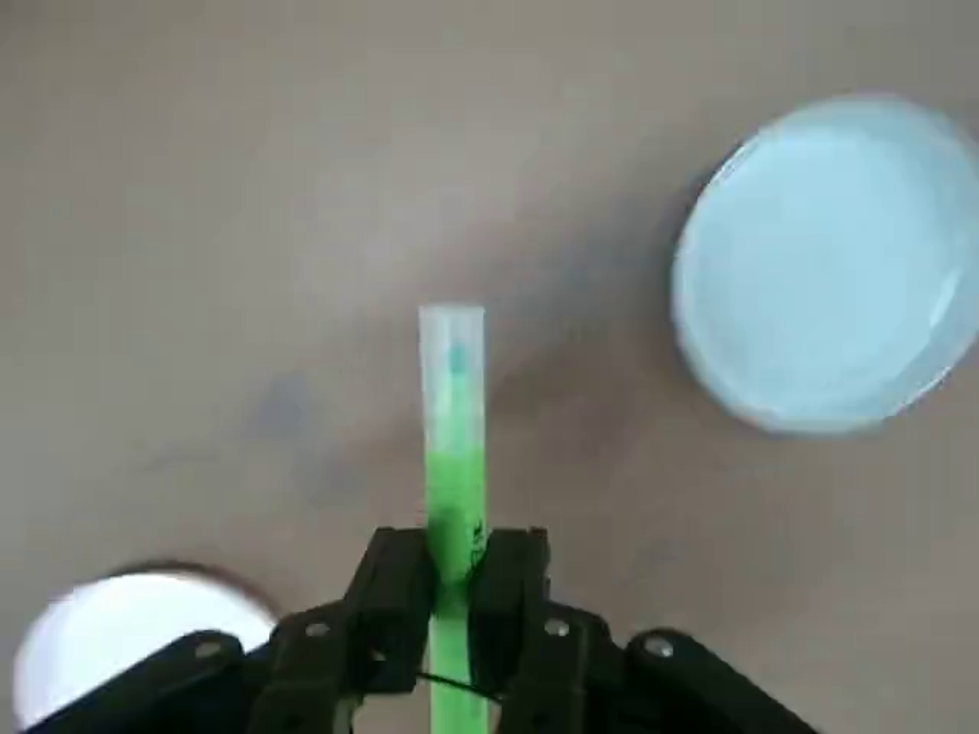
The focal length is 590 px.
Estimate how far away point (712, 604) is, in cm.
39.2
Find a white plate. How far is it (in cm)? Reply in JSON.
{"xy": [828, 263], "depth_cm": 34.5}
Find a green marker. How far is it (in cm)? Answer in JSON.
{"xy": [461, 490], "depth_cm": 13.3}
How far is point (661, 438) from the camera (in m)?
0.369
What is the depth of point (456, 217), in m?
0.341
